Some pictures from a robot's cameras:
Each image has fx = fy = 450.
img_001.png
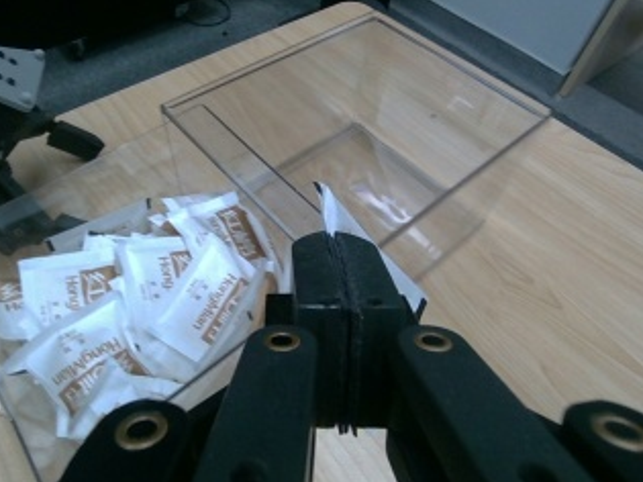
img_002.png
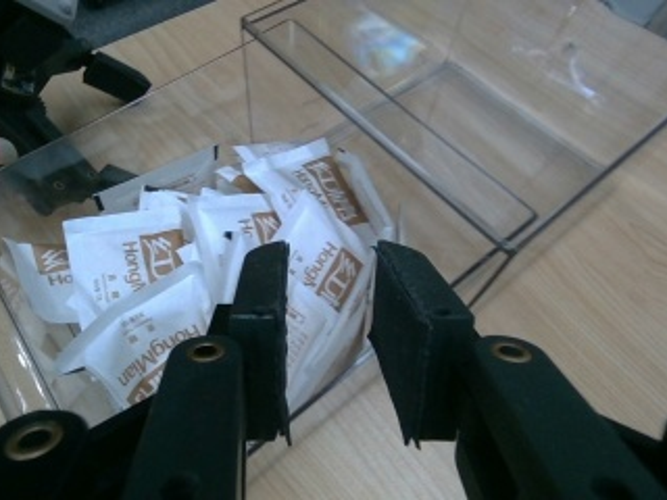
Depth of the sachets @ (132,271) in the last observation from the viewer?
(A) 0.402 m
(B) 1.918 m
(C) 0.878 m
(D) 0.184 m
D
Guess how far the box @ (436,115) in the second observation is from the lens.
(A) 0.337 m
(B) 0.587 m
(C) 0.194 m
A
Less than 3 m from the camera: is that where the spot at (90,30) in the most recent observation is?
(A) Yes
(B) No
A
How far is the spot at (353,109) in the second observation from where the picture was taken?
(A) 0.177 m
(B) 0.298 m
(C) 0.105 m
A
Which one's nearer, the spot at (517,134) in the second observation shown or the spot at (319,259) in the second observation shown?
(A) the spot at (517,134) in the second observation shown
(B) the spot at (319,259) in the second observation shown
B
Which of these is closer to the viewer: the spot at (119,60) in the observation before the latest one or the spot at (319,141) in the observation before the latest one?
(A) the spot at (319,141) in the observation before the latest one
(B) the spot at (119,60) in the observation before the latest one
A
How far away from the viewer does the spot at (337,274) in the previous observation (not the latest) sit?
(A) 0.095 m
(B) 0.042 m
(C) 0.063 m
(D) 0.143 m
A
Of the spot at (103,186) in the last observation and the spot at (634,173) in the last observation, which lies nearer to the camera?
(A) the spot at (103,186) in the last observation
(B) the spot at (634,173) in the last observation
A
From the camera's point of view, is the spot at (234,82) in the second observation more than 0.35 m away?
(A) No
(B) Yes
A
